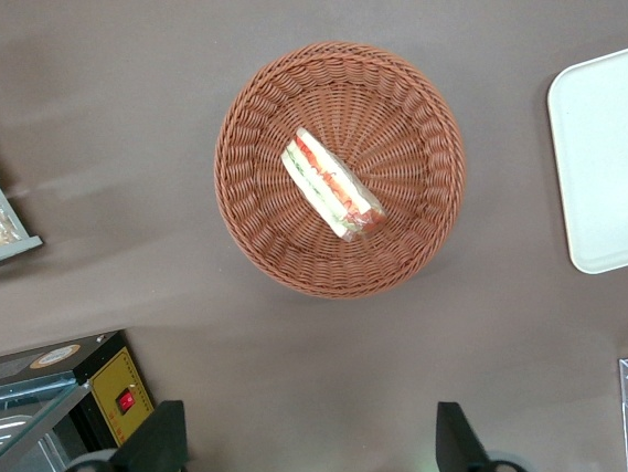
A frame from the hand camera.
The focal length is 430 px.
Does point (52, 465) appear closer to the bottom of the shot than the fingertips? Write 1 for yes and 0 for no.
1
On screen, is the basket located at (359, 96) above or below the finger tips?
above
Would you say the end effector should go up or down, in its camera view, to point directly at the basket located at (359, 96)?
up
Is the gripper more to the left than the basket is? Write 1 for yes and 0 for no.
1
